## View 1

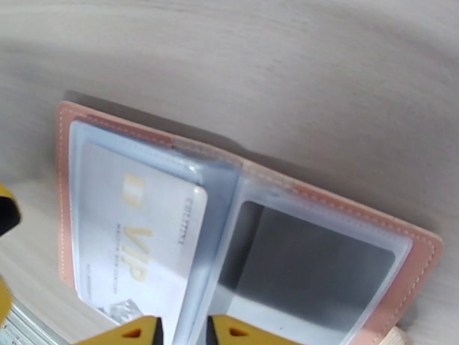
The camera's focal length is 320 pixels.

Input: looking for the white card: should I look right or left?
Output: Left.
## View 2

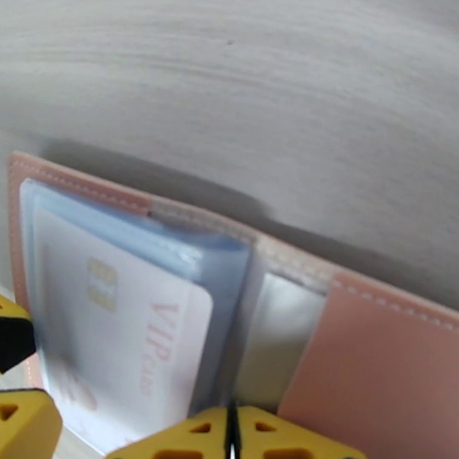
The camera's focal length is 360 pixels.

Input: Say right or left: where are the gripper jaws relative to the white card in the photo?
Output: Right.
